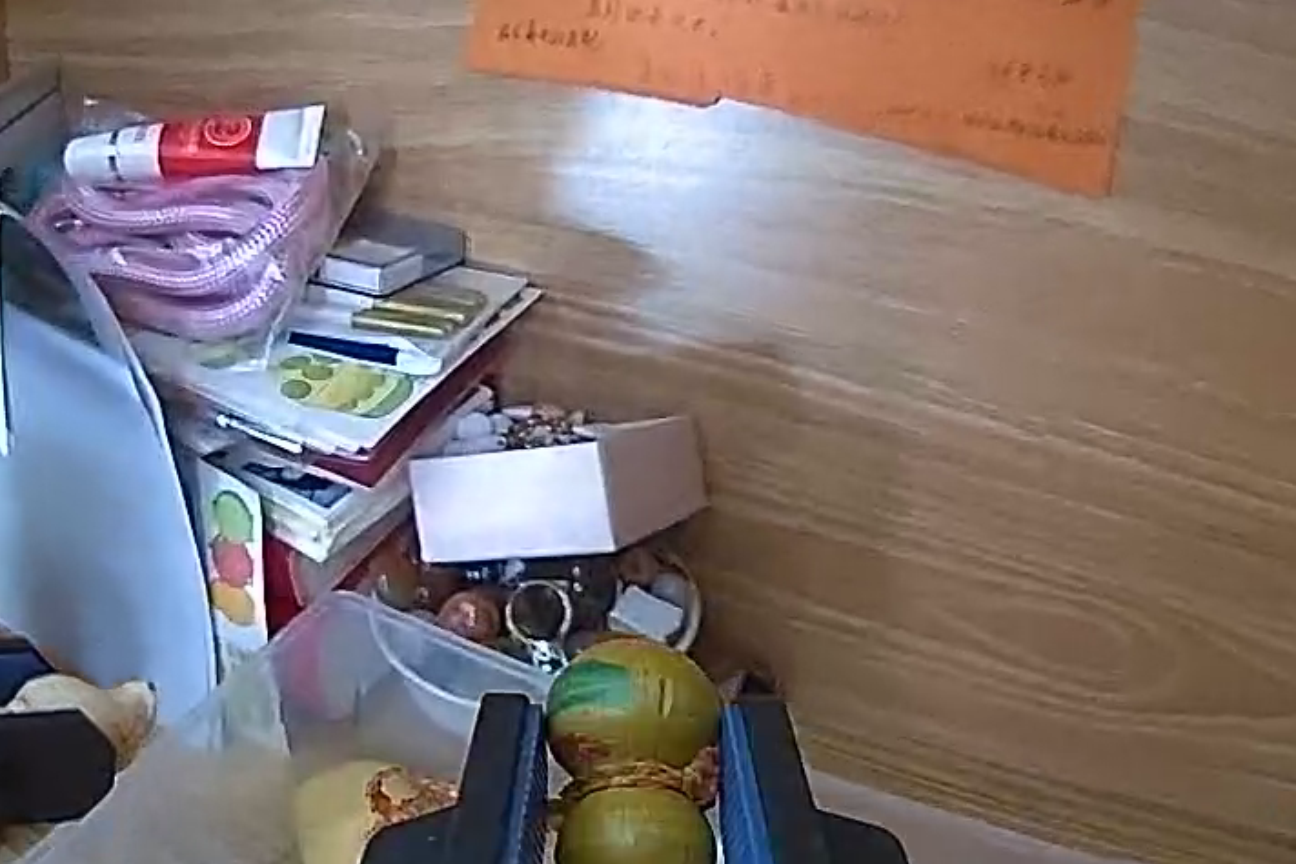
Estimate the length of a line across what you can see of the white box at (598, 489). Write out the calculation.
Physical size ≈ 9.7 cm
Opposite edges: (416, 517), (702, 474)
Size in the image = √((702 - 416)² + (517 - 474)²) = 289 px
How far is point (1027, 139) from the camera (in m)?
0.298
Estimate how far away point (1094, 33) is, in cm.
27.4
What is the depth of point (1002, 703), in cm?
38.1
